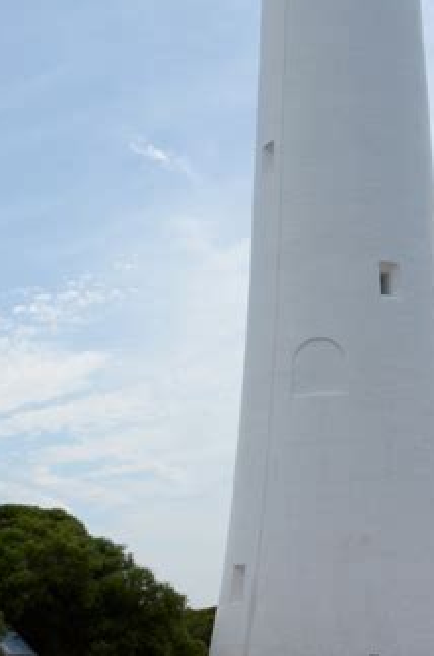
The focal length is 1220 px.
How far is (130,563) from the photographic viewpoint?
21996mm

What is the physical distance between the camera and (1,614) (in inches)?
728

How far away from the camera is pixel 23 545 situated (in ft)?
71.1

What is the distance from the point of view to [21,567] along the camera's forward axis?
21075 mm
